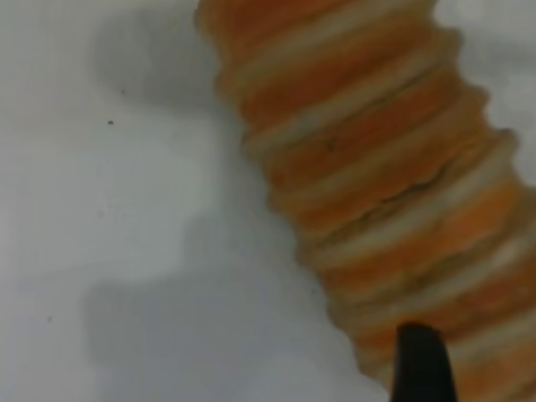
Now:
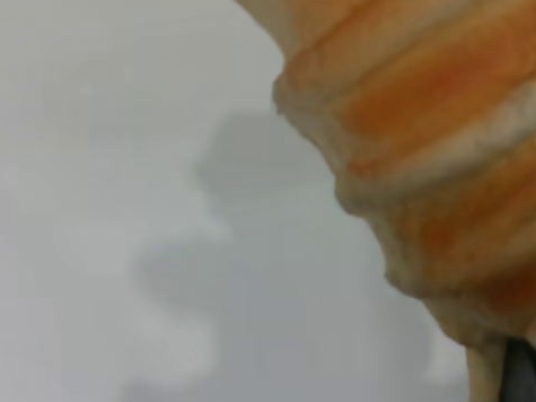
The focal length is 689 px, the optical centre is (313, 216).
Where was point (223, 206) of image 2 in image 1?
out of view
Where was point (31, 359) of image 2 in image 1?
out of view
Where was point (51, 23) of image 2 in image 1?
out of view
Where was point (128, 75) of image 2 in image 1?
out of view
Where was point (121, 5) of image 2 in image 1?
out of view
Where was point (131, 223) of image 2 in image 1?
out of view
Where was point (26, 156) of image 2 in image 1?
out of view
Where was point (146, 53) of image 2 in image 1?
out of view
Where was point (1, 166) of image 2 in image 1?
out of view
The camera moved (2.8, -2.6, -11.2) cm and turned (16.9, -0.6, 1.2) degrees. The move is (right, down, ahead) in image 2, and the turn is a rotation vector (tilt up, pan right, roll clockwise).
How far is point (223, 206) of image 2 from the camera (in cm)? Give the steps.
Match in image 1: out of view, so can't triangulate
Depth: about 32.3 cm
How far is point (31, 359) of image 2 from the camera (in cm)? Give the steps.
Match in image 1: out of view, so can't triangulate
Depth: about 30.6 cm
